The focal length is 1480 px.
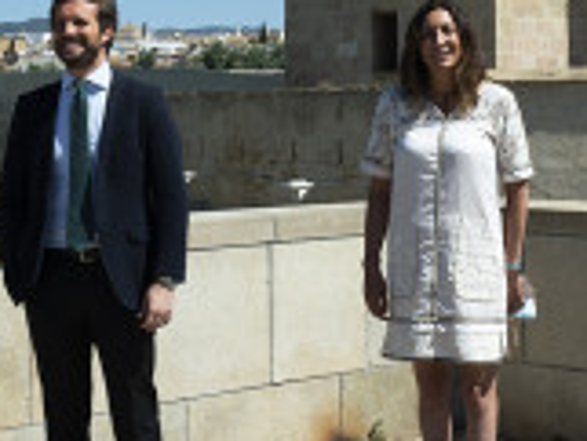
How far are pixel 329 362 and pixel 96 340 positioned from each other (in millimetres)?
1808

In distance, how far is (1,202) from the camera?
14.6ft

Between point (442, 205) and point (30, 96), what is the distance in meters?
1.29

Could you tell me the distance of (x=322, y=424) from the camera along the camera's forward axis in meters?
6.11

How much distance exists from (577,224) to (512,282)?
59.6 inches

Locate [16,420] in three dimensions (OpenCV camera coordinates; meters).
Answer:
(-0.98, 0.71, 5.27)

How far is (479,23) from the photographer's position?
17945mm

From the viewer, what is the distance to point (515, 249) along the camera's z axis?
4695 millimetres

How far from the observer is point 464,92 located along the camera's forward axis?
454 centimetres

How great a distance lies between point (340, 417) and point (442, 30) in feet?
7.32

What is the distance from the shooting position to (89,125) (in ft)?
14.5

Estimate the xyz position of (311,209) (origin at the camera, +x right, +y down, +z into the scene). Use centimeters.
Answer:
(8, -5, 616)

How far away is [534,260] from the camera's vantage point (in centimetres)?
629

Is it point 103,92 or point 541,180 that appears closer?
point 103,92

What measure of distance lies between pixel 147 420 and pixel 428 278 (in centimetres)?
96

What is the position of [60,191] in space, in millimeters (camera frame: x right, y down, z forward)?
(-690, -86, 4405)

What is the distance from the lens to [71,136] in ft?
14.5

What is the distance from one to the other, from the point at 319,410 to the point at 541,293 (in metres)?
1.07

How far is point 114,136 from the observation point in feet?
14.4
